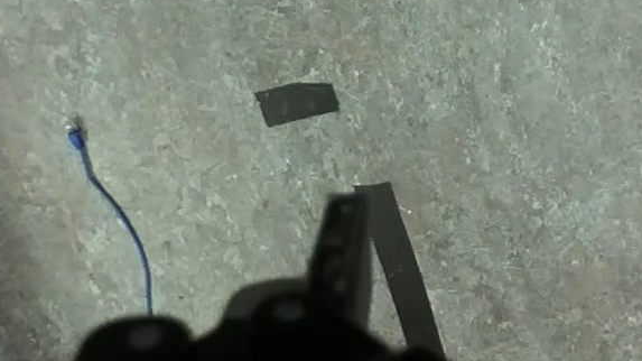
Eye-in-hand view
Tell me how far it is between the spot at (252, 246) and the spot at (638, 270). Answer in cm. 51.3 centimeters.
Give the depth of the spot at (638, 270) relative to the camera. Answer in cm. 103.1 centimeters.
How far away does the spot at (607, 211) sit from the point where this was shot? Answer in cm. 100.1 centimeters.
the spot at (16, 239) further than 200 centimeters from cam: No.
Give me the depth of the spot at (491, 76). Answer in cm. 95.2 centimeters.
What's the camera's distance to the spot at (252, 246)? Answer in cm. 114.8 centimeters.
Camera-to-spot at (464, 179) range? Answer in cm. 102.8 centimeters.
